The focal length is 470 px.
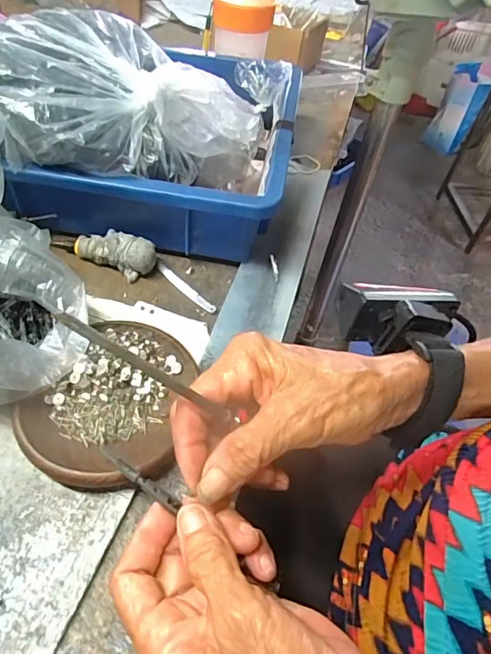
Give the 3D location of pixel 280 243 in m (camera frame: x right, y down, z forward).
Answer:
(0.031, -0.077, 0.421)

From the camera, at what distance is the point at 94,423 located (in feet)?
0.942

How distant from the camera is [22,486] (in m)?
0.273

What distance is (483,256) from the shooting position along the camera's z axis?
1.432 meters

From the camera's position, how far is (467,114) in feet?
5.502

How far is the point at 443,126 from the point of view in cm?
172.5

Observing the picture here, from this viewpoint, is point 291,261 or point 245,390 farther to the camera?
point 291,261

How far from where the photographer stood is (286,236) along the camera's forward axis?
428 mm

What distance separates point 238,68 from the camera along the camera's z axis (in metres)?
0.490

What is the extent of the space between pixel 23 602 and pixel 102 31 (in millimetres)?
399

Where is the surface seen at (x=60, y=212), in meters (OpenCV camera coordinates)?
(-0.161, -0.099, 0.386)

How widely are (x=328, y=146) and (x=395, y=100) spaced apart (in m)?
0.143

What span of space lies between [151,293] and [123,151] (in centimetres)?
11.3

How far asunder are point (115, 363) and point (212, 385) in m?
0.100

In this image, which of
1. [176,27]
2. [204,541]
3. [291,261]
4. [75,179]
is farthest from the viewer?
[176,27]

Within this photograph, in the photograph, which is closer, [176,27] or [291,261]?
[291,261]

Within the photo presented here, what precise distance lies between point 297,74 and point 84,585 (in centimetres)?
50.9

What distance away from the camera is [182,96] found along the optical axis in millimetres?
341

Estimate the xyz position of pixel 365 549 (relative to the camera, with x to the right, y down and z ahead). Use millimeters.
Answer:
(82, 152, 349)

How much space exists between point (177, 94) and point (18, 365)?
227mm

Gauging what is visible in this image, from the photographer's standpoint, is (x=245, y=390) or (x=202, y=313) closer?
(x=245, y=390)

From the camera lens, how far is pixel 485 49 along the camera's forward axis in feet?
6.082

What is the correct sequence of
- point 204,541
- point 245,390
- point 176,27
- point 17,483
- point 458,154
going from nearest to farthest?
point 204,541 < point 245,390 < point 17,483 < point 176,27 < point 458,154
